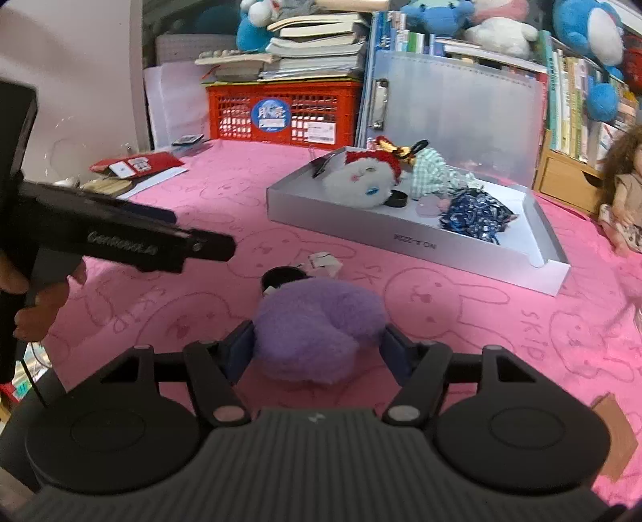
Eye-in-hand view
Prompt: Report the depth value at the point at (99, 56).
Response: Around 34.6 cm.

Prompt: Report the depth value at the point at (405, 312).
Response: Around 19.9 cm.

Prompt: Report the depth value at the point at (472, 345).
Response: Around 17.2 cm.

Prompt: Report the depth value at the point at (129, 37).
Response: Around 38.4 cm.

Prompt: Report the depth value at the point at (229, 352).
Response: Around 9.6 cm.

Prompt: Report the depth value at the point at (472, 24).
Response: Around 43.3 cm.

